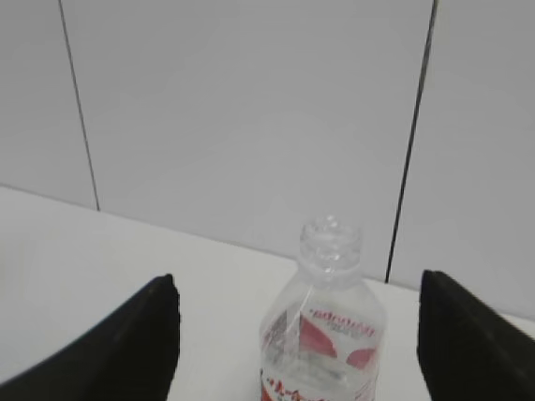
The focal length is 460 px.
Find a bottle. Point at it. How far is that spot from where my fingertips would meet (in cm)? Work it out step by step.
Where the fingertips would meet: pixel (297, 304), depth: about 12.1 cm
Bottle: pixel (319, 356), depth: about 22.2 cm
Ahead = object depth - fingertip depth = 22.2 - 12.1 = 10.1 cm
Right of the fingertips: about 0.9 cm
Down from the fingertips: about 4.6 cm
Total distance = sqrt(ahead^2 + right^2 + down^2) = sqrt(10.1^2 + 0.9^2 + 4.6^2) = 11.1 cm
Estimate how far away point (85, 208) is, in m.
0.651
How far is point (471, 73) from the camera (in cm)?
39.7
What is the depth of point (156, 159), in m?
0.565
